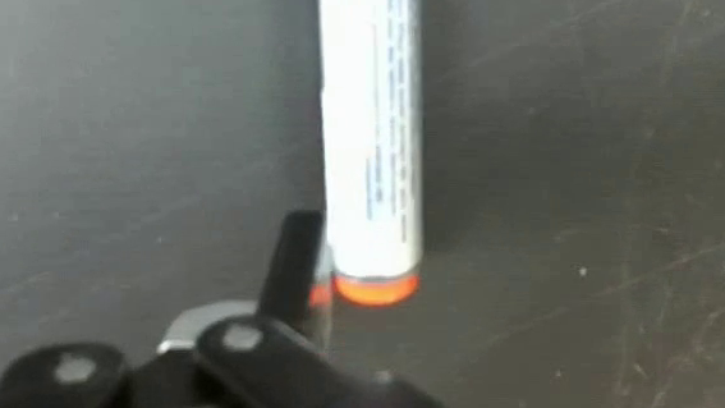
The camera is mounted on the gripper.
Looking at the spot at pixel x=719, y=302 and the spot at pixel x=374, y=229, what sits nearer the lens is the spot at pixel x=374, y=229.
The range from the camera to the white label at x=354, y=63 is 0.166 m.
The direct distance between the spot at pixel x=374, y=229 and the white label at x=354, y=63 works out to 0.033 m.
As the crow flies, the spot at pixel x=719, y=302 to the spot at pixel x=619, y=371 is 0.029 m.
